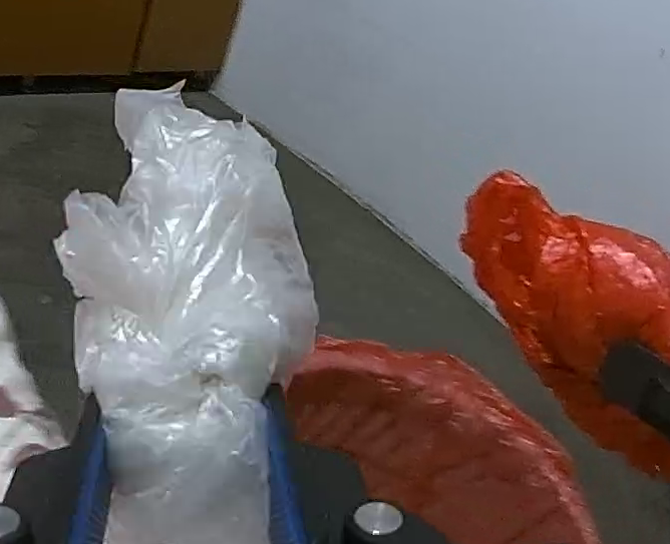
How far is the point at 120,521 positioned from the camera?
103 mm

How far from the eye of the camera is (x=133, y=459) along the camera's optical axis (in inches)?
3.90

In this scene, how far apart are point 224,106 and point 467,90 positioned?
908 millimetres

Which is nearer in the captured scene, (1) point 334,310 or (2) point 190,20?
(1) point 334,310

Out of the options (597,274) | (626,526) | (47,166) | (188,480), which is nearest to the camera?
(188,480)

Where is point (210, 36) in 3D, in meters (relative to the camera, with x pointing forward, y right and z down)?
(1.964, -0.401, -0.806)

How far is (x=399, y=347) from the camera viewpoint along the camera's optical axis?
132.2 centimetres

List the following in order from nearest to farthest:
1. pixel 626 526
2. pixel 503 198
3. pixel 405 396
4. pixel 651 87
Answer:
pixel 503 198 < pixel 405 396 < pixel 626 526 < pixel 651 87

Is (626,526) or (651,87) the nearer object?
(626,526)

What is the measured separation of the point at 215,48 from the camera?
201.2 cm

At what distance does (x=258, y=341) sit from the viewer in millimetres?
112

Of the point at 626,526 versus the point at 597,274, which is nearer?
the point at 597,274

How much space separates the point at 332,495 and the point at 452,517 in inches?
14.56

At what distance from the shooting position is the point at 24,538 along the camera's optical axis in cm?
6.5

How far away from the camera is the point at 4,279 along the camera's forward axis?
1020mm

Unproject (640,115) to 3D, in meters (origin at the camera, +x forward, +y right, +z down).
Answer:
(1.255, 0.716, -0.338)

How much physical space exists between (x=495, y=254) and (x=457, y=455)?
0.783 feet

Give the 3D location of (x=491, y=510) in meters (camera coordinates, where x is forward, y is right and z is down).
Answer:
(0.399, 0.116, 0.163)

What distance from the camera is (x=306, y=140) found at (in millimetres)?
1911

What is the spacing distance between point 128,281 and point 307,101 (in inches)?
72.86

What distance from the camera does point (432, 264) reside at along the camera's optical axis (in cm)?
169.0

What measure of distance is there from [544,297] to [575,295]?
11mm

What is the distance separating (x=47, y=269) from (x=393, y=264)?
872 mm
